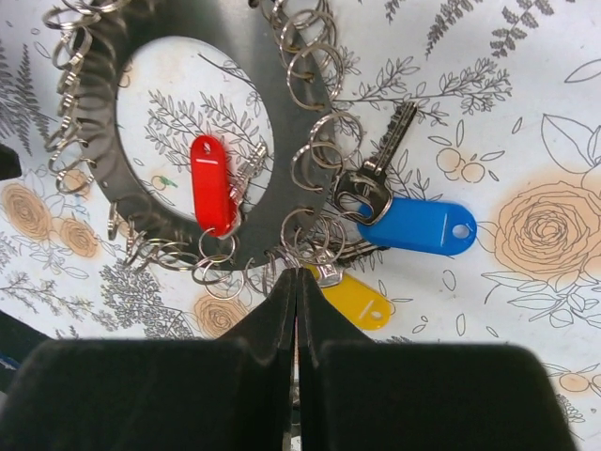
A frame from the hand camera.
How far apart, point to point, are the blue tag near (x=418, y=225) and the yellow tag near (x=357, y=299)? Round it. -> 5 cm.
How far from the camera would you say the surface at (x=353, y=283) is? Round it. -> 18 cm.
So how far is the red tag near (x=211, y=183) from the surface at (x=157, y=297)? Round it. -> 10 cm.
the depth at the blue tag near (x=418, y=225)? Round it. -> 15 cm.
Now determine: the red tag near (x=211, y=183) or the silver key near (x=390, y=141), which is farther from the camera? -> The red tag.
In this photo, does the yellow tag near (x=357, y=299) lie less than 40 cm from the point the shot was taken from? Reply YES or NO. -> YES.
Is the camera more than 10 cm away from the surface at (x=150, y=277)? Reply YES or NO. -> YES.
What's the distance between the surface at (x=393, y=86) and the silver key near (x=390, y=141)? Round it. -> 2 cm.
